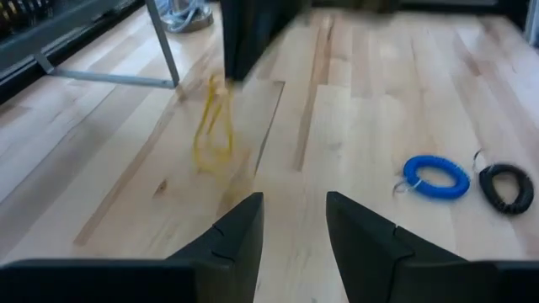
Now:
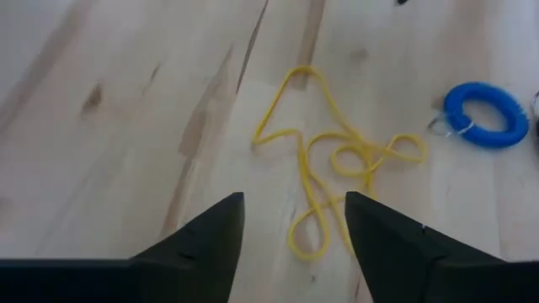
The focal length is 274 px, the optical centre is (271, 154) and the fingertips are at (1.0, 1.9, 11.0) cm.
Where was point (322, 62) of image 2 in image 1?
[312, 152]
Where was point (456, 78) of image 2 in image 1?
[410, 153]
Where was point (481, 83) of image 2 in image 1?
[428, 155]
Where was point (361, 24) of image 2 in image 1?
[338, 126]
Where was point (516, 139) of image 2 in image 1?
[461, 191]
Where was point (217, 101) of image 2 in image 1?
[241, 182]
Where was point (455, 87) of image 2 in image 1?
[410, 159]
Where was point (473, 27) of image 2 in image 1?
[419, 119]
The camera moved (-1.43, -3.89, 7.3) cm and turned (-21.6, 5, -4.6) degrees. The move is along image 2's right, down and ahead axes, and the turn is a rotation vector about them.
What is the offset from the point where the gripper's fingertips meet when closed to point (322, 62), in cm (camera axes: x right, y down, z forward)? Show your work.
Match in image 1: (312, 152)
Lens distortion: small
Corrected for the turn = (312, 152) rotated by (21.6, -5, 4.6) degrees = (294, 46)
Disparity in x = 294 − 322 = -28 px
Pixels from centre = 294 − 271 = 23 px
Depth = (focal length × move right − pixels from centre × move ahead) / disparity = (274 × (-1.43) − 23 × 7.3) / (-28) = (-391.82 − 167.9) / (-28) = -559.72 / (-28) = 20.0 cm
Right of the camera = (x − centre x) × depth / focal length = (322 − 271) × 20.0 / 274 = 3.7 cm
Down from the camera = (y − centre y) × depth / focal length = (62 − 154) × 20.0 / 274 = -6.7 cm
From the fingertips = (right, down, depth) − fingertips = (3.7, -6.7, 20.0) − (1.0, 1.9, 11.0) = (2.7, -8.6, 9.0) cm
Between the fingers? no
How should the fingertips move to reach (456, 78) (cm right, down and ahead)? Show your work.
Match in image 1: (410, 153)
Lens distortion: small
Corrected for the turn = (410, 153) rotated by (21.6, -5, 4.6) degrees = (393, 58)
Disparity in x = 393 − 456 = -63 px
Pixels from centre = 393 − 271 = 122 px
Depth = (focal length × move right − pixels from centre × move ahead) / disparity = (274 × (-1.43) − 122 × 7.3) / (-63) = (-391.82 − 890.6) / (-63) = -1282.42 / (-63) = 20.4 cm
Right of the camera = (x − centre x) × depth / focal length = (456 − 271) × 20.4 / 274 = 13.8 cm
Down from the camera = (y − centre y) × depth / focal length = (78 − 154) × 20.4 / 274 = -5.7 cm
From the fingertips = (right, down, depth) − fingertips = (13.8, -5.7, 20.4) − (1.0, 1.9, 11.0) = (12.8, -7.6, 9.4) cm
Between the fingers? no
